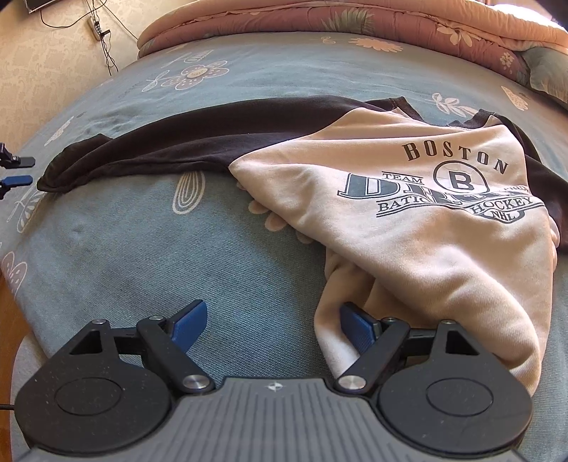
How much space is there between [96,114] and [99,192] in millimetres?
400

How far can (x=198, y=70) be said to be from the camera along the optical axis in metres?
0.515

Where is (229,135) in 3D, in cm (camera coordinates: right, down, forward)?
(-5.5, -13.2, 29.8)

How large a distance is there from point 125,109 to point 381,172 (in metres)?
0.528

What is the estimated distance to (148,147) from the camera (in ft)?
1.023

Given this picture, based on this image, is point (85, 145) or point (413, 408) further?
point (85, 145)

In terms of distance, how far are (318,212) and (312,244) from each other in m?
0.047

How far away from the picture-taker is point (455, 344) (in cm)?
7.2

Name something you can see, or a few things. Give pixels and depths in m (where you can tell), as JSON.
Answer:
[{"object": "pillow", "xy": [547, 74]}, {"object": "cream shirt", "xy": [408, 231], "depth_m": 0.128}, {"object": "blue patterned bed sheet", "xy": [141, 256], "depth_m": 0.221}]

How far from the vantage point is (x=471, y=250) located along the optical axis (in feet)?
0.403

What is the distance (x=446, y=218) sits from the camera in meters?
0.132

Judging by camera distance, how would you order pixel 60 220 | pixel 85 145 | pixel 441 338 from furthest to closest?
1. pixel 85 145
2. pixel 60 220
3. pixel 441 338

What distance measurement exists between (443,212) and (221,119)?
10.62 inches

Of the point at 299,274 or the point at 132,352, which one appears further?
the point at 299,274

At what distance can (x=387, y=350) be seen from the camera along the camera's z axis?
70mm

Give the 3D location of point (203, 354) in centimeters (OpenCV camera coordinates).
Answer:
(-5.0, 7.6, 16.7)

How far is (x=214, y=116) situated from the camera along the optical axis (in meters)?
0.298

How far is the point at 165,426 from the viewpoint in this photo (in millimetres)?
42
